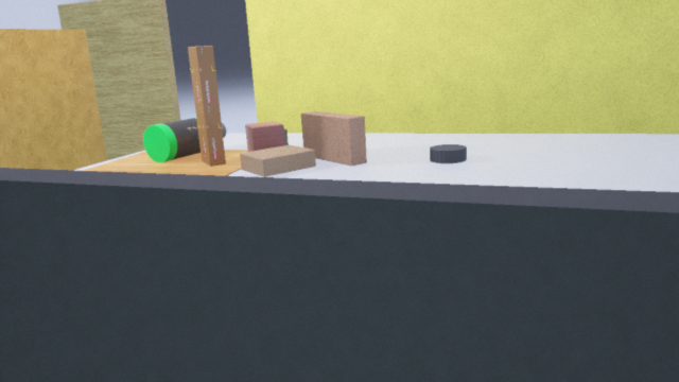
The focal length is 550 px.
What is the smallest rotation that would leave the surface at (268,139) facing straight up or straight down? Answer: 90°
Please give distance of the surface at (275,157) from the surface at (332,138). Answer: 9.5 cm
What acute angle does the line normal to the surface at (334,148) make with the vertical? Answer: 90°
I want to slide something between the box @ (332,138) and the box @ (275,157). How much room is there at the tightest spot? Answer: 3.1 cm
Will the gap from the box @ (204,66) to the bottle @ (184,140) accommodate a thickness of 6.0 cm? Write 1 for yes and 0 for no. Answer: 0
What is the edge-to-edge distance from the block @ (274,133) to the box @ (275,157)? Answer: 3.1 cm
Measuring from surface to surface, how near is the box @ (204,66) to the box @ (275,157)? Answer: 5.1 cm
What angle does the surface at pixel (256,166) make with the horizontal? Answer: 90°
